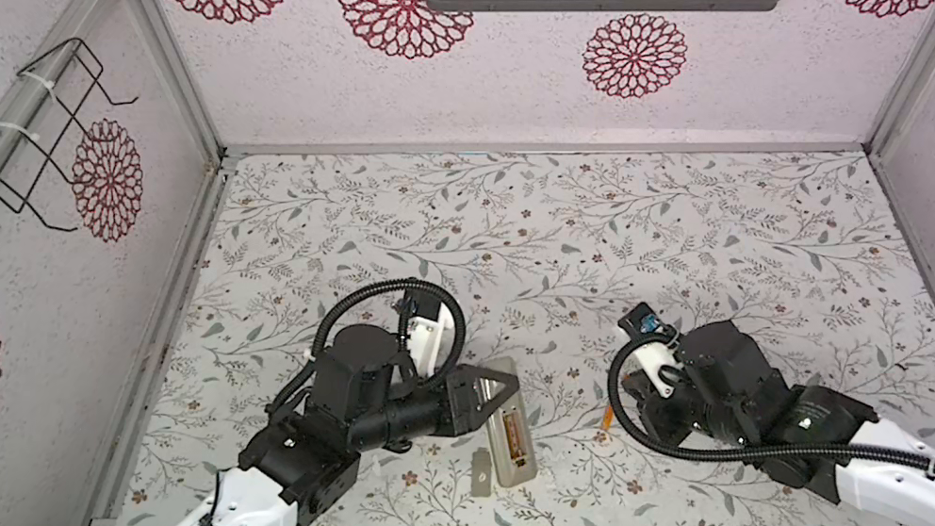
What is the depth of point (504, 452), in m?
0.732
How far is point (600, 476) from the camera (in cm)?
87.3
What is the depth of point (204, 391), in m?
0.948
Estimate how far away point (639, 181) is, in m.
1.195
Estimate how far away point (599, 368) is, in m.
0.974
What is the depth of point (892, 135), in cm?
122.8
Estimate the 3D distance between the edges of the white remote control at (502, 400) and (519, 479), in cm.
8.3
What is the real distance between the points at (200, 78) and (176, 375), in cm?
49.0
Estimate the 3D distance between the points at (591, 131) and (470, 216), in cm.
28.7
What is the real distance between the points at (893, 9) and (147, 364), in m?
1.238
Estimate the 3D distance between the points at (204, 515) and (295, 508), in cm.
6.8
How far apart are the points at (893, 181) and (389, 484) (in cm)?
99.7
